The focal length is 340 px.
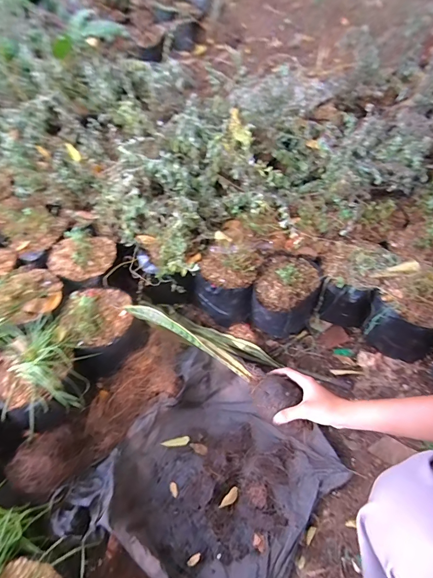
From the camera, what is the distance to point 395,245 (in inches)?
30.14

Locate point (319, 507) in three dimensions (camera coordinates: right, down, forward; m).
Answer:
(0.190, 0.405, 0.631)

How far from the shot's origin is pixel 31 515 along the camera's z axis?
21.92 inches

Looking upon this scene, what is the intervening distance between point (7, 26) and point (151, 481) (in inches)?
53.96

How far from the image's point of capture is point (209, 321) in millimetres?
850

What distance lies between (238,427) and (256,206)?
0.480m

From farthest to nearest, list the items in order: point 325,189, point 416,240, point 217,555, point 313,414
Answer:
point 325,189
point 416,240
point 217,555
point 313,414

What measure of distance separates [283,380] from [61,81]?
1041 millimetres

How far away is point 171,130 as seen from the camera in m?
0.853

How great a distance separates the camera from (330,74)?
133.7cm

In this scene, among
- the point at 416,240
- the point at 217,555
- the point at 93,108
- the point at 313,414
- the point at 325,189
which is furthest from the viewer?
the point at 93,108

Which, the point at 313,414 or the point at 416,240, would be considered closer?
the point at 313,414

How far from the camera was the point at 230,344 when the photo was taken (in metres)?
0.812

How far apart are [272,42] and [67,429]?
1.719 meters

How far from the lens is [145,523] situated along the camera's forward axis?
61.2 cm

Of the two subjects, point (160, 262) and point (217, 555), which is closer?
point (217, 555)

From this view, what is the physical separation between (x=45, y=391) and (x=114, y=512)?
24.0cm

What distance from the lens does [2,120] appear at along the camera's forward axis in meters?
0.924

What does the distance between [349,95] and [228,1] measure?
113.9 cm

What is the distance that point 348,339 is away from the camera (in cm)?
81.0

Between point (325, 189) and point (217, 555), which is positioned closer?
point (217, 555)

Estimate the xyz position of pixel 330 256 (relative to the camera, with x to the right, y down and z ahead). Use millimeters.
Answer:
(255, -72, 761)

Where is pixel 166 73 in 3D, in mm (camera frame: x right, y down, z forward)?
(-144, -626, 995)
